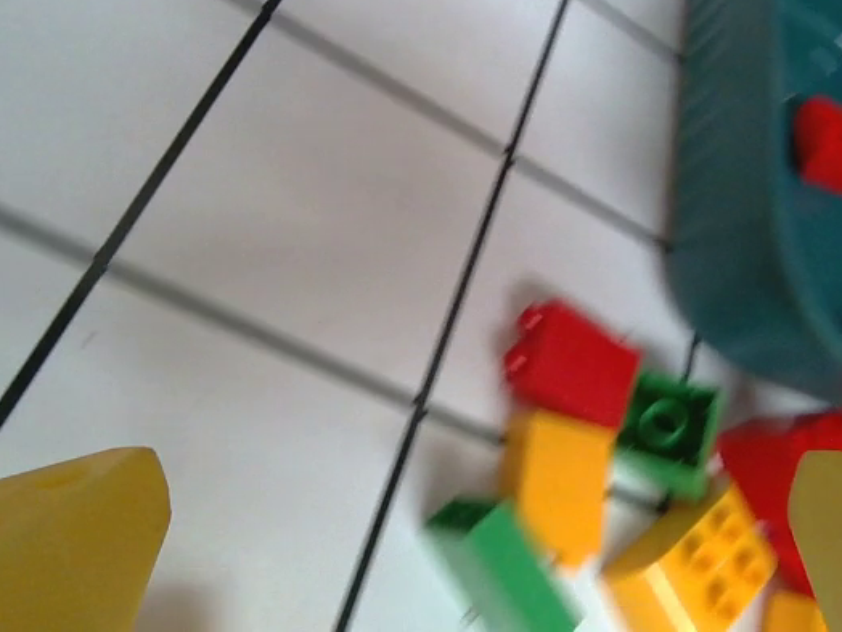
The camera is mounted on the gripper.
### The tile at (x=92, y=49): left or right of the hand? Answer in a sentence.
The tile at (x=92, y=49) is positioned to the gripper's left.

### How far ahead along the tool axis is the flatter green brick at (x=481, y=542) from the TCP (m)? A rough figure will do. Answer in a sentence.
The flatter green brick at (x=481, y=542) lies ahead of the gripper tips, along the gripper axis, by 0.04 meters.

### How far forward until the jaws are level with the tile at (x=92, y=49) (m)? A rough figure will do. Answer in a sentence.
Looking down the gripper's axis, the fingertips are behind the tile at (x=92, y=49) by 0.12 meters.

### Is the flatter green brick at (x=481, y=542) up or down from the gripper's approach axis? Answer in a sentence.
In the tool frame, pointing straight at the flatter green brick at (x=481, y=542) requires the gripper to move down.

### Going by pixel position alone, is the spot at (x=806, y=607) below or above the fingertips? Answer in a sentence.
In the photo, the spot at (x=806, y=607) is below the fingertips.

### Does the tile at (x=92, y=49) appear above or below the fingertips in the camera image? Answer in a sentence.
In the camera image, the tile at (x=92, y=49) is above the fingertips.

